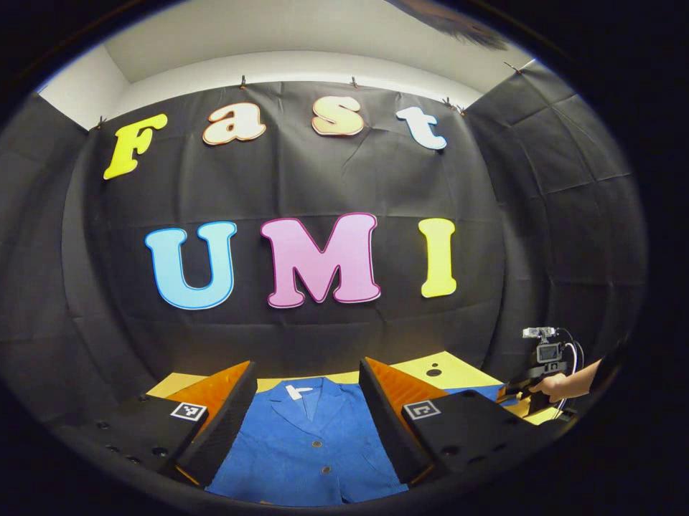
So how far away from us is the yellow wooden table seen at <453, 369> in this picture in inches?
26.6 inches

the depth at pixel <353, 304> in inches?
28.8 inches

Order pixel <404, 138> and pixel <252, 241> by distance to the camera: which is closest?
pixel <252, 241>

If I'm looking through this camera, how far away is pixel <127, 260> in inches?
22.1 inches

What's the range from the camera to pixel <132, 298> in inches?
22.6 inches

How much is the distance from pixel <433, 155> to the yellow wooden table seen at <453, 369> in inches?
36.0 inches

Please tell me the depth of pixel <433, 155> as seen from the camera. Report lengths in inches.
31.0 inches

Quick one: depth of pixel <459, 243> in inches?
32.0 inches

